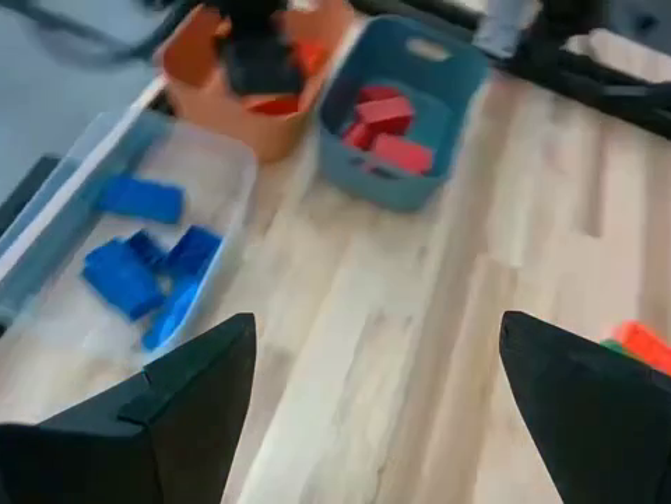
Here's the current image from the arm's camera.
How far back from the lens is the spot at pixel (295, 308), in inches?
16.3 in.
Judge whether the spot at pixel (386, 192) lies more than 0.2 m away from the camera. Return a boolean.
True
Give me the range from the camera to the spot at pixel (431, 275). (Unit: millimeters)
453 mm.
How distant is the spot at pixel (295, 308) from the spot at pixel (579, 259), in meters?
0.316 m.
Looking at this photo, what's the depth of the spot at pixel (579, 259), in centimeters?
49.2 cm.
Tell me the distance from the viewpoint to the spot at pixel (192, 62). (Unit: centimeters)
47.7 cm.
